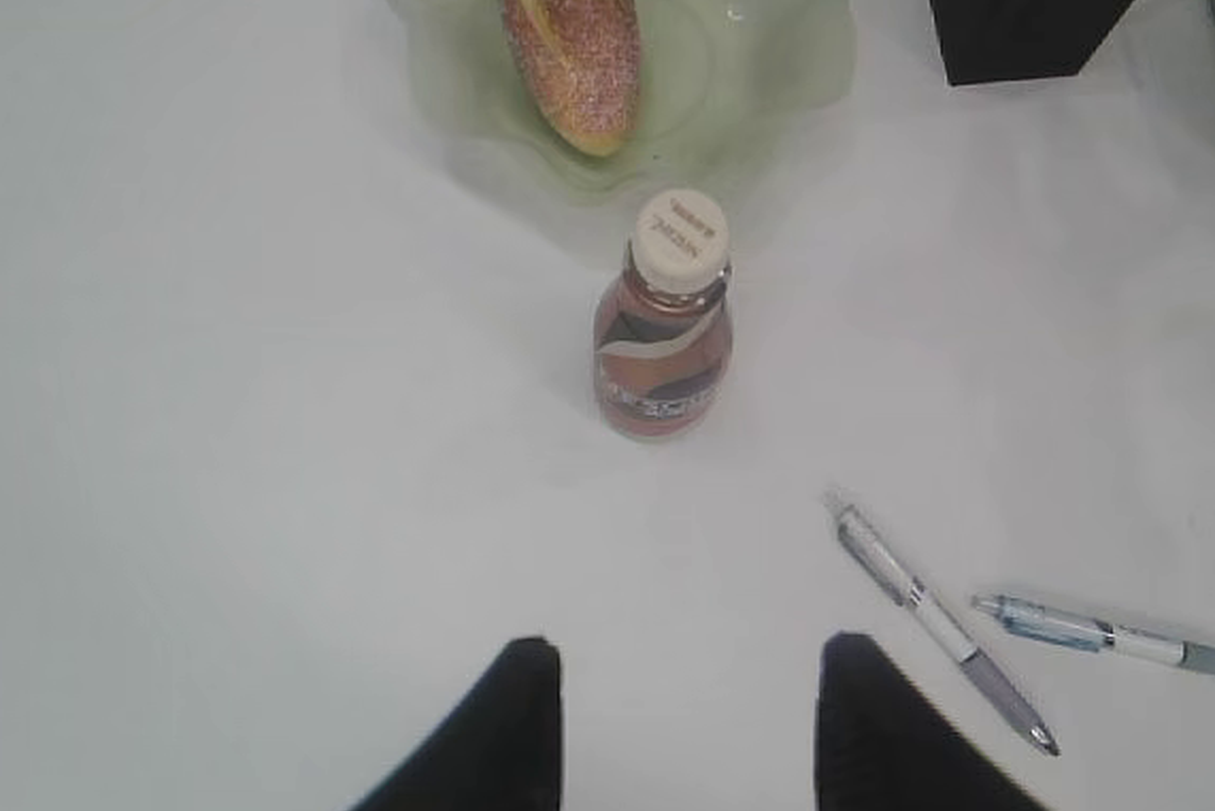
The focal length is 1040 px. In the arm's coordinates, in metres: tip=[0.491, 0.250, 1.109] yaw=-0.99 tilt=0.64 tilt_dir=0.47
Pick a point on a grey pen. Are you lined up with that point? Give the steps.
Grey pen: at (856, 533)
Spot straight below the gripper: (609, 717)
Error right in the image ≈ 0.110 m
Error up in the image ≈ 0.082 m
Image right, in the arm's axes = (cos(yaw), sin(yaw)) = (cos(-0.99), sin(-0.99)) = (0.549, -0.836)
Image up, in the arm's axes = (-sin(yaw), cos(yaw)) = (0.836, 0.549)
Move = error right · image right + error up · image up = 0.110 · (0.549, -0.836) + 0.082 · (0.836, 0.549) = (0.129, -0.047) m
New position = tip + move = (0.491, 0.250) + (0.129, -0.047) = (0.620, 0.203) m
Distance to move = √(0.129² + (-0.047)²) = 0.137 m
Lined up (within 0.02 m)? 0.137 ≥ 0.02, so no
